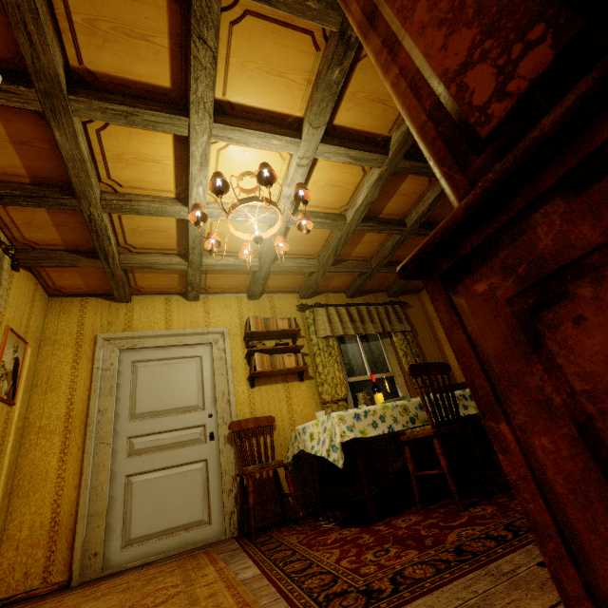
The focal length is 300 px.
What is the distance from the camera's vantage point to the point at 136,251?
3.34m

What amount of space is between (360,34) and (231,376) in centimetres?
359

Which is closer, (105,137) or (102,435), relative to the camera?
(105,137)

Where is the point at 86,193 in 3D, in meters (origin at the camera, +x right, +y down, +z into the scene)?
(-1.75, -0.89, 2.46)

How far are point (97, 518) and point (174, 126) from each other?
11.6 ft

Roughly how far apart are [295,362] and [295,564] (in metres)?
2.32

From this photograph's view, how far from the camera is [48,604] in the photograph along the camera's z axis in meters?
2.20

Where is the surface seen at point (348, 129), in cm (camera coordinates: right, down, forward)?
(37, -147, 256)

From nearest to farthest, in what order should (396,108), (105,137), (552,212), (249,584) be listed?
(552,212) → (249,584) → (105,137) → (396,108)

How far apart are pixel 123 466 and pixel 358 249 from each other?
3.74m

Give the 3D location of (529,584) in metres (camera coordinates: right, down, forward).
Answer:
(0.85, 1.05, 1.14)

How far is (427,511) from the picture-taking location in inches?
94.7

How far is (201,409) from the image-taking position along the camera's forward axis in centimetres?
369

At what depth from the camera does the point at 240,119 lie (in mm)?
2287

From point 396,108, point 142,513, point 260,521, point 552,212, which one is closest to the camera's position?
point 552,212

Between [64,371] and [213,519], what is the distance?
2.29 meters

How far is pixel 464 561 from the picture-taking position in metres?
1.42

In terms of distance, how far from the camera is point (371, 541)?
2.00 meters

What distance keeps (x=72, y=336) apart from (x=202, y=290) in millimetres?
1585

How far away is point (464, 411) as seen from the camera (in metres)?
3.07

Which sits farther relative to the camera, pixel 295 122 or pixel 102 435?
pixel 102 435

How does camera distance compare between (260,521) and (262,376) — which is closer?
(260,521)

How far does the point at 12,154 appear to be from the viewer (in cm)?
220
